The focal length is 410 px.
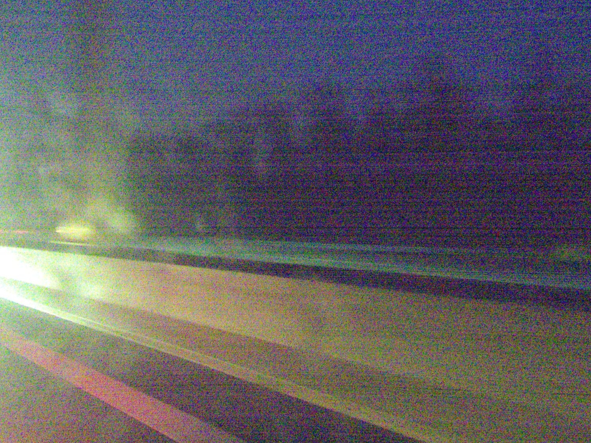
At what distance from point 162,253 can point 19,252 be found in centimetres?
333

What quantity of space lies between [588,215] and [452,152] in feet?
46.2

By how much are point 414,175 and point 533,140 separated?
43.1ft

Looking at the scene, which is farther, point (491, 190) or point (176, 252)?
point (491, 190)

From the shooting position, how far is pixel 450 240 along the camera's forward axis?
2930 cm

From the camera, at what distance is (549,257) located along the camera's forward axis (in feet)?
61.7

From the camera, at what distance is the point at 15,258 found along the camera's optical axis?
24.4 feet

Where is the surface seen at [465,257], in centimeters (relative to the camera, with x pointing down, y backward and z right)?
(166, -2068, 798)

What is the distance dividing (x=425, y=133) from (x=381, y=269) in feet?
162

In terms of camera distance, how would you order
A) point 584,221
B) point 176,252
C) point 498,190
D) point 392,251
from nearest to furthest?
1. point 176,252
2. point 392,251
3. point 584,221
4. point 498,190

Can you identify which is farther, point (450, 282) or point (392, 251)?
point (392, 251)

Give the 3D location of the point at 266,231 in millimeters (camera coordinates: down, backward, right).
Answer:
(1397, -59607, -4316)

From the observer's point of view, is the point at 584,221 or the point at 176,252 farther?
the point at 584,221

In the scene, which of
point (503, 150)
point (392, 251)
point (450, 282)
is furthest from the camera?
point (503, 150)

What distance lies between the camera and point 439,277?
4.84 meters

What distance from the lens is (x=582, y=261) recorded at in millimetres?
18183

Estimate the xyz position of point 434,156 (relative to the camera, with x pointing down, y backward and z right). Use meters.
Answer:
(-7.59, -51.02, 16.35)

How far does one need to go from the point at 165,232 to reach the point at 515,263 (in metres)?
59.1

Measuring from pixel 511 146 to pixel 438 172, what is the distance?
26.3 ft

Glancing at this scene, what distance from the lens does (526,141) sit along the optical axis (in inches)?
1973

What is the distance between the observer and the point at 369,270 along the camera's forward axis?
5.35 m

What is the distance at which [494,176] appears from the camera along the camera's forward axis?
68.5 metres

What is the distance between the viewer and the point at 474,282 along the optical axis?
4.37m
